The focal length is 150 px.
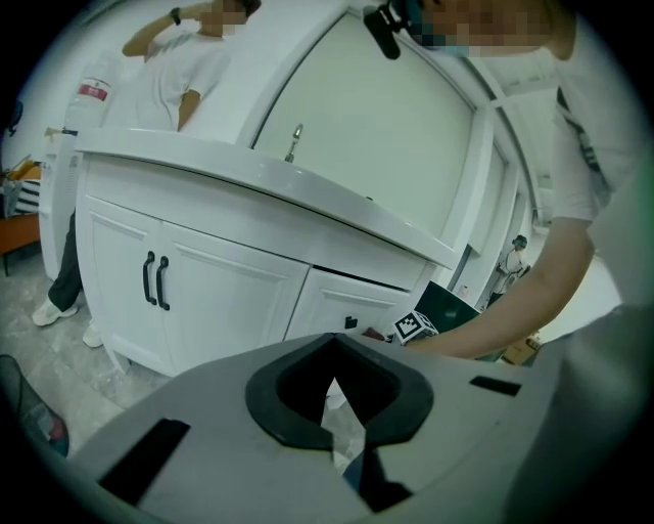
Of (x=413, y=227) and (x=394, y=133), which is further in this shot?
(x=394, y=133)

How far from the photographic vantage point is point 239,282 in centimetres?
26.1

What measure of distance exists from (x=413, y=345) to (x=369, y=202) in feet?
1.029

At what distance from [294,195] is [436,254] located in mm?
329

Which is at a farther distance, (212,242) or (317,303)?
(317,303)

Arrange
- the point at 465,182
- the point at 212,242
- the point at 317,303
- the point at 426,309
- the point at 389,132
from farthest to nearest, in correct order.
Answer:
1. the point at 465,182
2. the point at 389,132
3. the point at 426,309
4. the point at 317,303
5. the point at 212,242

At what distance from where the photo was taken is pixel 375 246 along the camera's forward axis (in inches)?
12.04

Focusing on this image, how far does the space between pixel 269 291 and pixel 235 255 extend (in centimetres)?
9.1

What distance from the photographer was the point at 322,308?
32.7 cm

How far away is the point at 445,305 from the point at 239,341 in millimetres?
648

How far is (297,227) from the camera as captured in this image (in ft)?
0.839

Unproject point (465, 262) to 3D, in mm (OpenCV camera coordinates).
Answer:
(1809, 32, 1671)

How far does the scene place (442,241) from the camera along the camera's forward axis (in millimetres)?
1175

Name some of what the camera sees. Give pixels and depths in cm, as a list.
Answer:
- cabinet doors (226, 298): 26.3 cm

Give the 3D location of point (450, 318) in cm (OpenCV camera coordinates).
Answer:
(43.1, 21.1, 45.2)

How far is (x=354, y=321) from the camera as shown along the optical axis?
0.356m

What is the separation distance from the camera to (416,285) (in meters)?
0.384

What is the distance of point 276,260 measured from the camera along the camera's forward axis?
26.6cm
